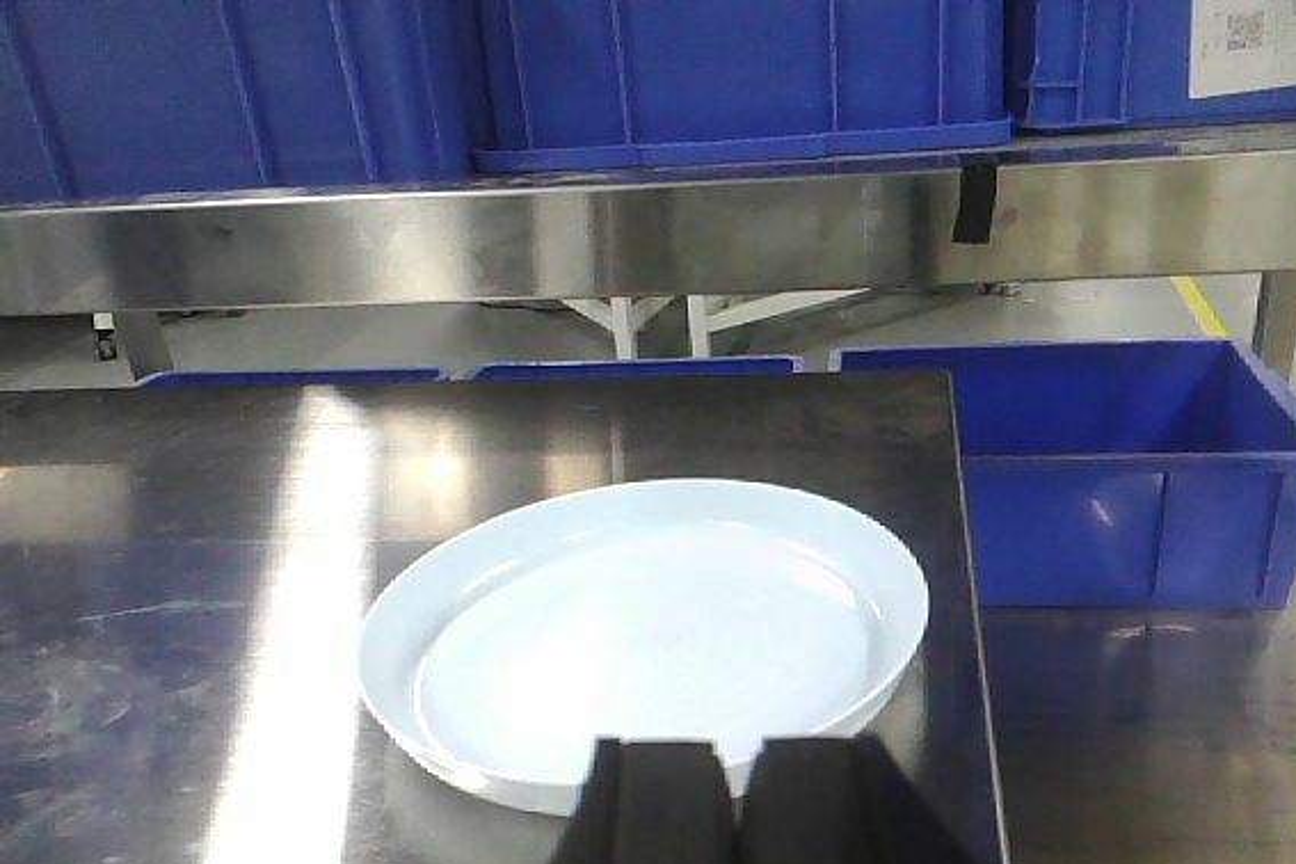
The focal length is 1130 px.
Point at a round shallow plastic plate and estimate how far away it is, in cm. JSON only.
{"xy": [734, 616], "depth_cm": 39.2}
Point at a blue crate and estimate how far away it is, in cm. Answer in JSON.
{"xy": [1139, 474], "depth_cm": 93.0}
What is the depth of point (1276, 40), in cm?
68.0
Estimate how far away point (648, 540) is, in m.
0.439
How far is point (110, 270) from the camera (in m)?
0.640
